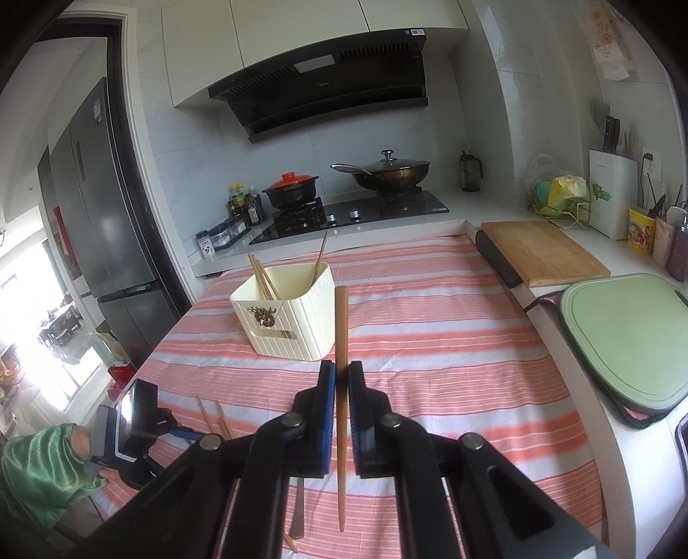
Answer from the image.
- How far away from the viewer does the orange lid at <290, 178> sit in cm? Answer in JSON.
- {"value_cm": 101.6}
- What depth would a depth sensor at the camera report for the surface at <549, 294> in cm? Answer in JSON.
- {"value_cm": 33.1}
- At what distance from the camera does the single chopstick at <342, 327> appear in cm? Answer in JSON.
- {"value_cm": 13.0}
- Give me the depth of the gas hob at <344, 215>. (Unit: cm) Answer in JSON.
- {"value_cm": 100.5}
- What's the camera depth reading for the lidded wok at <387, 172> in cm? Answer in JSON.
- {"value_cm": 85.1}
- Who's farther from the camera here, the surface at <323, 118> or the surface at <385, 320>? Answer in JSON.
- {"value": "surface at <323, 118>"}
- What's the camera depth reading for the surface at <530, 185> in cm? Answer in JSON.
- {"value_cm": 63.4}
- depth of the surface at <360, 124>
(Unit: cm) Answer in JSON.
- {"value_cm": 109.5}
